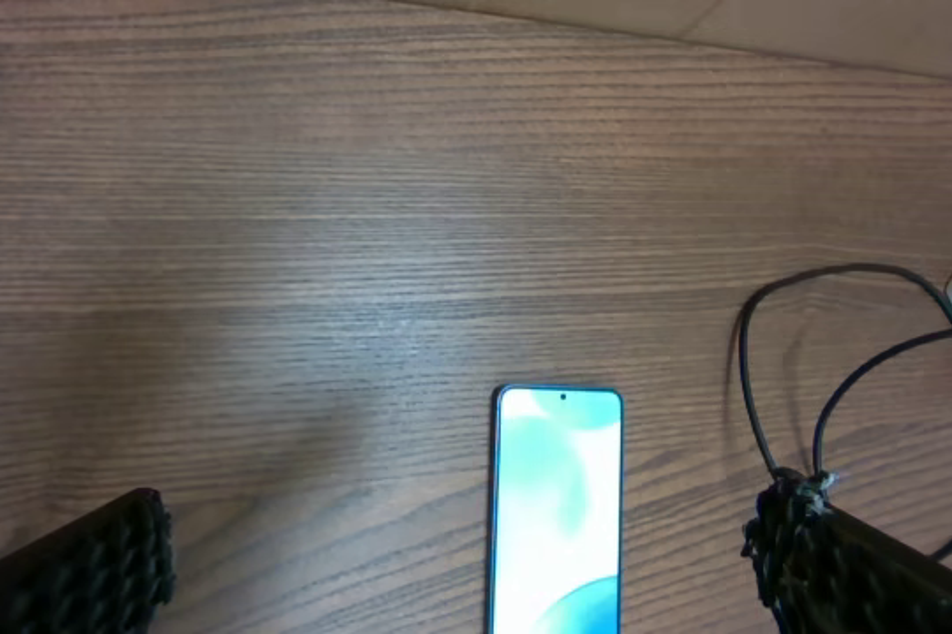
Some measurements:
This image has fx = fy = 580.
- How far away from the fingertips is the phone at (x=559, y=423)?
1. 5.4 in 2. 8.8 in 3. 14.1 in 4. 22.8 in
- 2. 8.8 in
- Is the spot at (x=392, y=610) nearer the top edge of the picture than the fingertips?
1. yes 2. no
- 2. no
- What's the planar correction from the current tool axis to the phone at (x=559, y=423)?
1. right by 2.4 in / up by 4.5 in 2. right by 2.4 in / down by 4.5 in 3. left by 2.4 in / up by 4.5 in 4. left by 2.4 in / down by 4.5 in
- 2. right by 2.4 in / down by 4.5 in
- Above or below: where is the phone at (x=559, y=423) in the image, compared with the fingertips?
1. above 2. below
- 1. above
